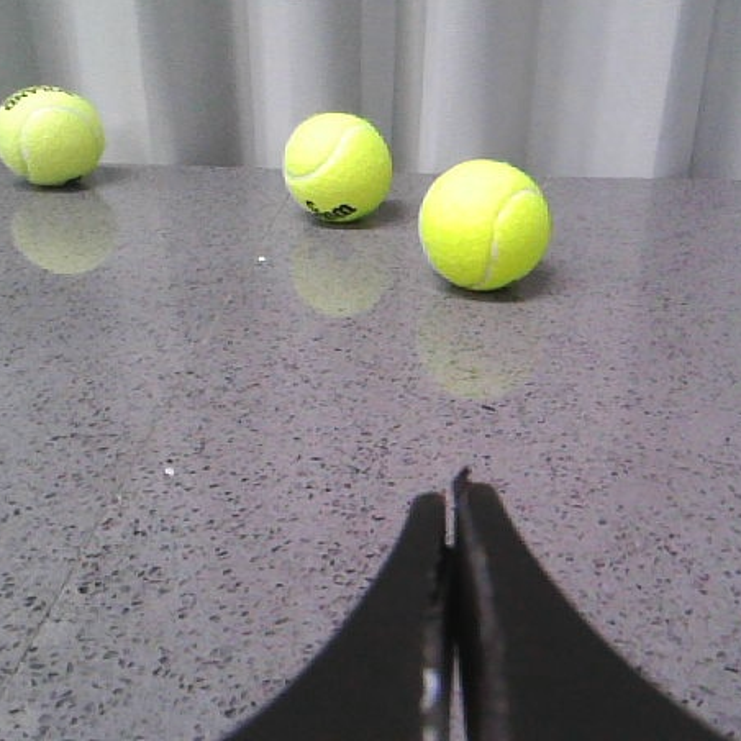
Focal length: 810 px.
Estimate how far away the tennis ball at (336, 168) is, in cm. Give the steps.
True size ≈ 6.6 cm
Edge pixels: (336, 113), (336, 222)
Size in the image = 222 − 113 = 109 px
Depth = focal length × true size ÷ size in the image = 810 × 6.6 ÷ 109 = 49.0 cm
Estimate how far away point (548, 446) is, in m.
0.293
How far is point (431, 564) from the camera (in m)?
0.090
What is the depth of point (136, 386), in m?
0.323
